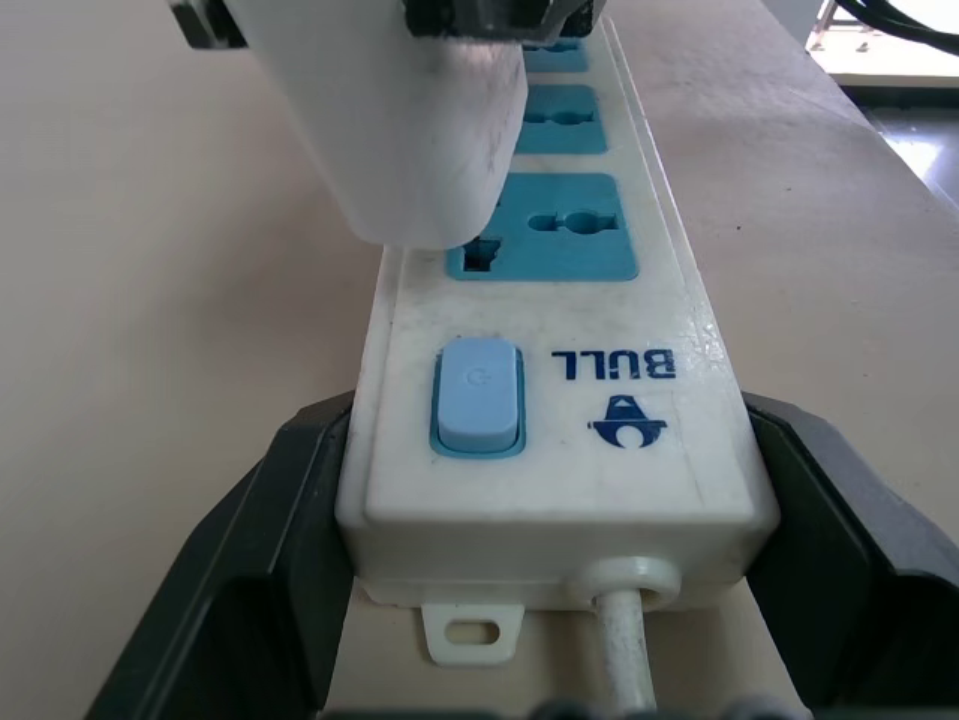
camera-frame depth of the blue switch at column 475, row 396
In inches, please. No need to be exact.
I'd say 3 in.
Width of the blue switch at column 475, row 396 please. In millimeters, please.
Around 13 mm, I'd say.
